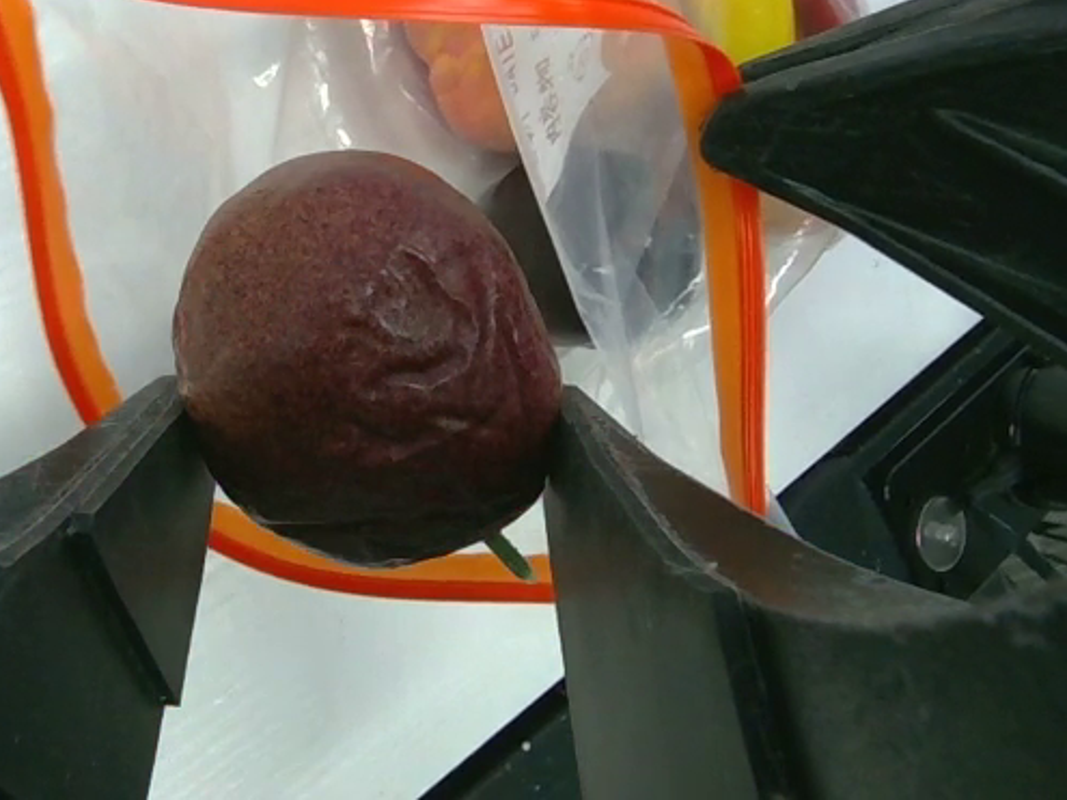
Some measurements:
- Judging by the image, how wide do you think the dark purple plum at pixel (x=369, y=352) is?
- For the dark purple plum at pixel (x=369, y=352), the width is 49 millimetres.
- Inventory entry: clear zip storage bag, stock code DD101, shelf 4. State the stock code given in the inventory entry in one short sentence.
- The stock code is DD101.
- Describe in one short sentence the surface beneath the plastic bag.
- The bag is on a smooth, whitish surface.
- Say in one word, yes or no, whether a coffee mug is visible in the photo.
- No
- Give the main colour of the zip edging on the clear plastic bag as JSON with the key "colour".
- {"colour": "orange"}
